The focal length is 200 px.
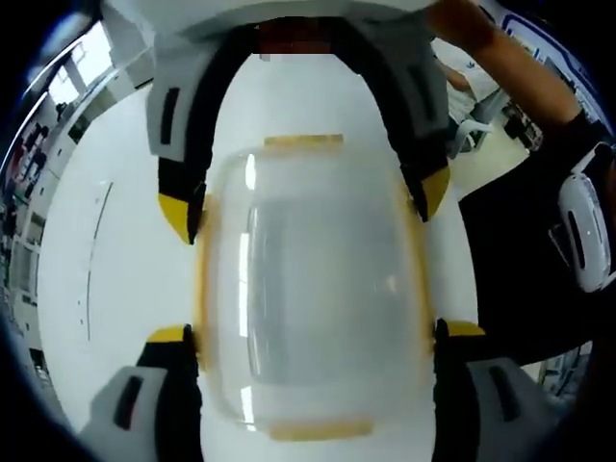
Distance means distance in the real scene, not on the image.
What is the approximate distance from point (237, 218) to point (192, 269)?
7.2cm

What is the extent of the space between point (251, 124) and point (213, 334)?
0.888 ft

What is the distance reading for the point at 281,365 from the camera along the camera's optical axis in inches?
6.04

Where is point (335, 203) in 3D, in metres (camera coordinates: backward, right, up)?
(-0.210, 0.023, 0.028)

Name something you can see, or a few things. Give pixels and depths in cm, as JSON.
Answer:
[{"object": "translucent lid", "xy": [322, 279], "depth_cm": 18.3}]

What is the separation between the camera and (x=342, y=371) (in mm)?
152

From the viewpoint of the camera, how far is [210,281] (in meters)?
0.18

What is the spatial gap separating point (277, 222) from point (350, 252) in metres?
0.08

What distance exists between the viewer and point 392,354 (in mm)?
156

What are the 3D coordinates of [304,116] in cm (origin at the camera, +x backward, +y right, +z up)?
(-26.0, -1.2, 16.3)

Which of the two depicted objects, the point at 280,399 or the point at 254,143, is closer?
the point at 280,399

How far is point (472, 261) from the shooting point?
188 mm

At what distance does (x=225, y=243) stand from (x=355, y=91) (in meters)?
0.32

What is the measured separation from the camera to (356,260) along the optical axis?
18.9 centimetres

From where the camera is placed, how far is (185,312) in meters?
0.17

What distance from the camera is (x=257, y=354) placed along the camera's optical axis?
156 millimetres

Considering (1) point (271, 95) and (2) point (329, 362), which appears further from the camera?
(1) point (271, 95)

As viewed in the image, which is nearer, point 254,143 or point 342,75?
point 254,143
